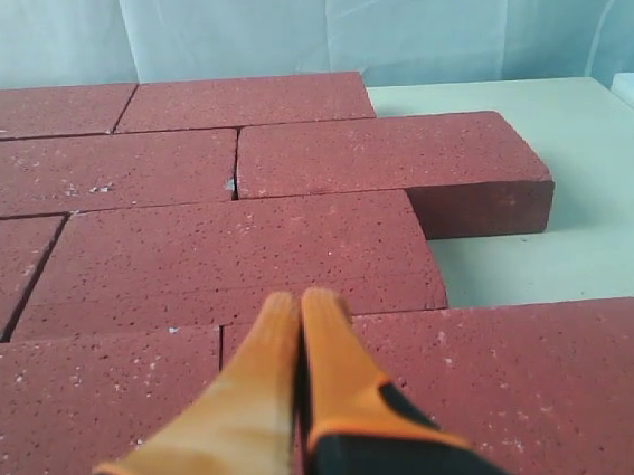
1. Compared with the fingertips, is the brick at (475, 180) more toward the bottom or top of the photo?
top
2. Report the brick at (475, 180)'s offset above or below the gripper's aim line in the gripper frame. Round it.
7cm down
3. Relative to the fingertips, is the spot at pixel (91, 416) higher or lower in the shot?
lower
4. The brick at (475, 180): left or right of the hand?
right
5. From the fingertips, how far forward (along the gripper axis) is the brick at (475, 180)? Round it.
around 28cm
